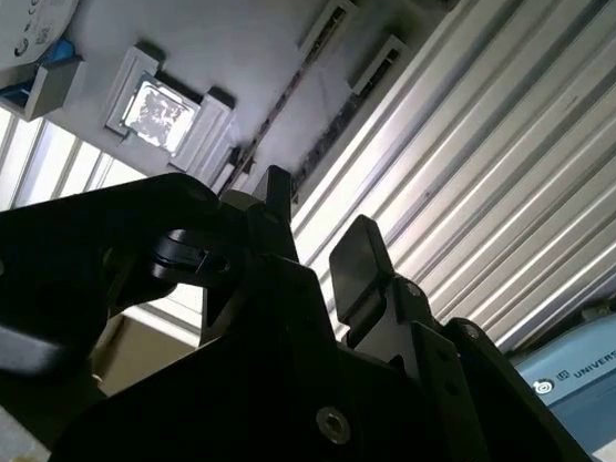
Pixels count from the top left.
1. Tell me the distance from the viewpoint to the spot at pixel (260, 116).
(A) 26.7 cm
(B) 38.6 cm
A
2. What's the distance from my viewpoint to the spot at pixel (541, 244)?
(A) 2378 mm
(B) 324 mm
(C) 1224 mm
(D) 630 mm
B
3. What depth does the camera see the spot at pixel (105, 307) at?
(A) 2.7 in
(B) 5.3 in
A
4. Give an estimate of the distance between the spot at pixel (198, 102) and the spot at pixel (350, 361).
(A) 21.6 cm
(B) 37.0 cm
A
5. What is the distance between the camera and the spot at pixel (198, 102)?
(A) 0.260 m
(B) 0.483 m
A
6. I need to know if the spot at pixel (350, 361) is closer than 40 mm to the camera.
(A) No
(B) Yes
A
